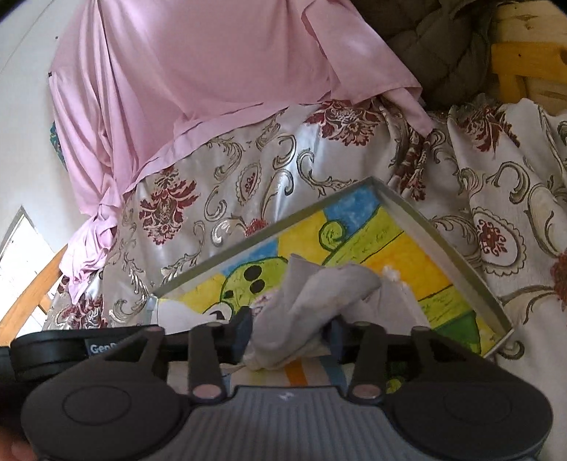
<question>The surface at (109, 110) from the surface at (485, 170), distance?
a) 164.6 cm
b) 100.0 cm</question>
<answer>b) 100.0 cm</answer>
<question>Of the two, the surface at (109, 110) and the surface at (485, 170), which is closest to the camera?
a) the surface at (109, 110)
b) the surface at (485, 170)</question>
<answer>b) the surface at (485, 170)</answer>
<question>How far back from the lens is the surface at (224, 317)?
a) 147.5 cm
b) 52.3 cm
c) 31.2 cm
d) 87.8 cm</question>
<answer>c) 31.2 cm</answer>
